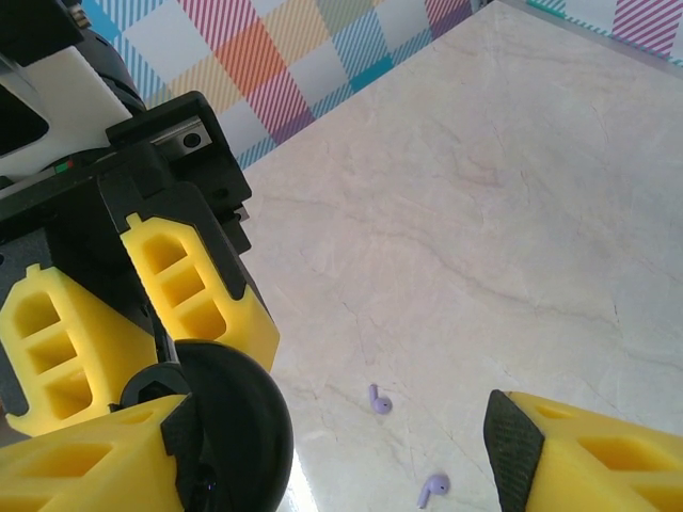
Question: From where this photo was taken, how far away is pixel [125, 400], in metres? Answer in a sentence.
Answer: The camera sees pixel [125, 400] at a depth of 0.106 m.

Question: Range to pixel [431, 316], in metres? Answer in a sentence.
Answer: The distance between the lens and pixel [431, 316] is 0.455 m.

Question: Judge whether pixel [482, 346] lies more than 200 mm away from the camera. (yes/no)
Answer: Yes

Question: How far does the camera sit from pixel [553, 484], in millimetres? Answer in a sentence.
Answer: The camera sees pixel [553, 484] at a depth of 65 mm.

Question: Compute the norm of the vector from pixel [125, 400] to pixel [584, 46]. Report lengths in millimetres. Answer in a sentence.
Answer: As the crow flies, pixel [125, 400] to pixel [584, 46] is 692 mm.

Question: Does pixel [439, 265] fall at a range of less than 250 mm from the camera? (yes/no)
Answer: No

